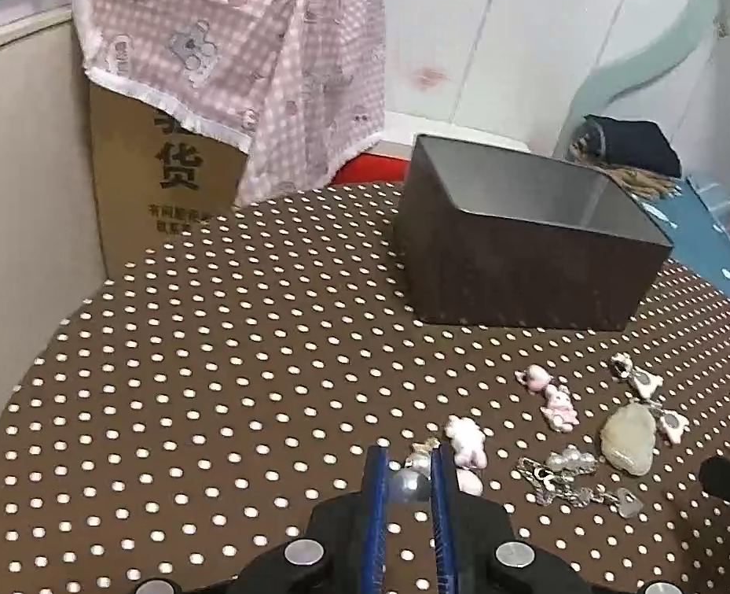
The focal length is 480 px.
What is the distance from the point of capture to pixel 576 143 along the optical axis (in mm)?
1409

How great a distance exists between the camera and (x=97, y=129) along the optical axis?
0.870m

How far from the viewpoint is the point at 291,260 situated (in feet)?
0.904

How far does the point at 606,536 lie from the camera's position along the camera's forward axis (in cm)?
16.7

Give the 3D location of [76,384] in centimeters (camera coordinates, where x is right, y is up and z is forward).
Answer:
(-12.8, -3.5, 18.5)

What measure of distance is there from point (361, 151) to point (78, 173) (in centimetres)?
72.4

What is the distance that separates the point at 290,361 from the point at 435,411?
0.069m

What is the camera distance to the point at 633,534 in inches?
6.60

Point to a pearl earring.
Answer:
(409,487)

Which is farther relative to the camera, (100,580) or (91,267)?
(91,267)

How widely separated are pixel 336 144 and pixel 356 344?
3.430 ft

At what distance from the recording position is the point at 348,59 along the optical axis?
103.2cm

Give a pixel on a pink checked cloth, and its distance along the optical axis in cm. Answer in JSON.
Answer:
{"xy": [223, 46], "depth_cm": 71.6}

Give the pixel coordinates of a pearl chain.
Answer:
(569,477)

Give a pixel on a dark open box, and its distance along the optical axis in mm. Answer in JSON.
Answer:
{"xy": [522, 251], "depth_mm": 228}

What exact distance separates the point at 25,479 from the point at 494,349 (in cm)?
22.9

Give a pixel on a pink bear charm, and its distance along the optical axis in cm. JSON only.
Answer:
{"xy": [467, 441], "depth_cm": 18.8}

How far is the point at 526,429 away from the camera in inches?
8.18

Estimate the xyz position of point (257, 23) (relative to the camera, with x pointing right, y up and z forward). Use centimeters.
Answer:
(-18.3, 44.5, 69.1)

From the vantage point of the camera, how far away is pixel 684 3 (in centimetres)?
114.5

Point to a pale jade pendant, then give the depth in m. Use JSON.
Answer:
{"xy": [628, 449], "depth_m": 0.194}

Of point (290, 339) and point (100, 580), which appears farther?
point (290, 339)

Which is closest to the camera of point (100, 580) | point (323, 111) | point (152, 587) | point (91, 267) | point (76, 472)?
point (152, 587)
